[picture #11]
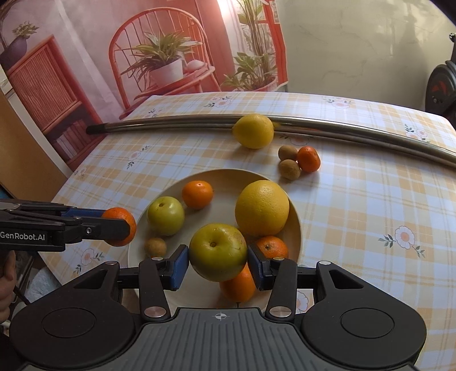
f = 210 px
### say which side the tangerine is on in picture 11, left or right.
right

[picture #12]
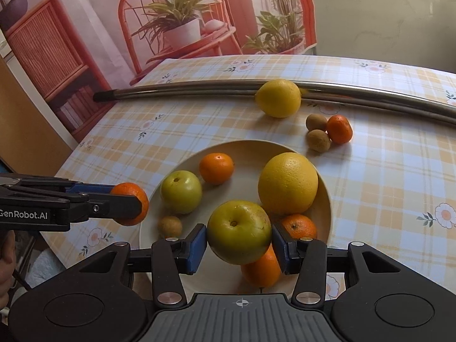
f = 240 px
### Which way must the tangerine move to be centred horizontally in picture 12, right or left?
left

